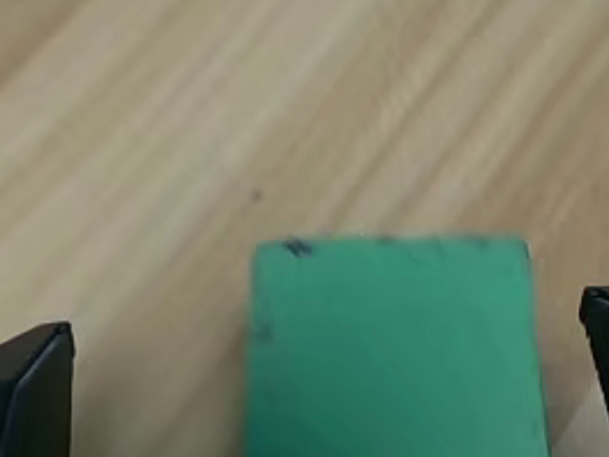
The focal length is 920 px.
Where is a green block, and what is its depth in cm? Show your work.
Pixel: (395, 432)
Endpoints: (247, 399), (540, 399)
Size in pixels = 540 − 247 = 293 px
Actual size ≈ 4.0 cm
Depth = focal length × actual size / size in pixels = 920 × 4.0 / 293 = 12.6 cm
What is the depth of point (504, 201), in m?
0.18
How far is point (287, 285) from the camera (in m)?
0.13
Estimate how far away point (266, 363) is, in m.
0.13
